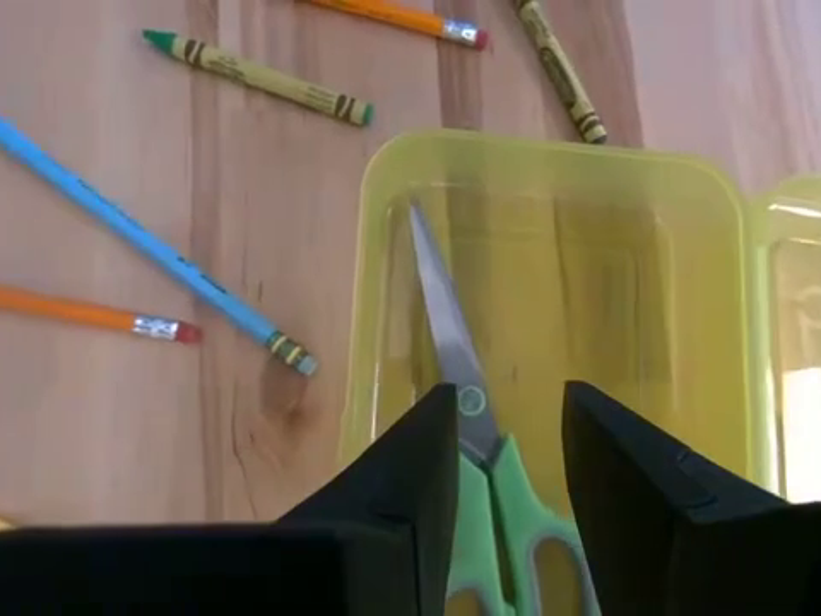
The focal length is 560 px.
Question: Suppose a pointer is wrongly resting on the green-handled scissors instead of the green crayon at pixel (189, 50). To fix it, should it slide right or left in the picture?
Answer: left

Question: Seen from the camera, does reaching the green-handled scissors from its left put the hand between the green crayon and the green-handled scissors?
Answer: yes

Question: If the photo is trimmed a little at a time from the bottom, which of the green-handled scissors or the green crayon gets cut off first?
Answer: the green-handled scissors

